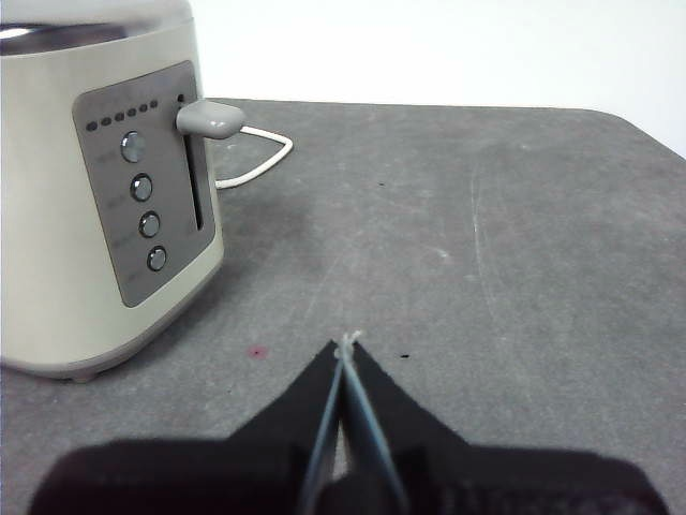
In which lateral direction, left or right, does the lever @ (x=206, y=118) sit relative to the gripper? left
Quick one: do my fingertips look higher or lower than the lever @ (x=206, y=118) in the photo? lower
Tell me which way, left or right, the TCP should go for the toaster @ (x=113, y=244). left
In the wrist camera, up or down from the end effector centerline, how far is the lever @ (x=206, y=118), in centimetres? up: 4.9
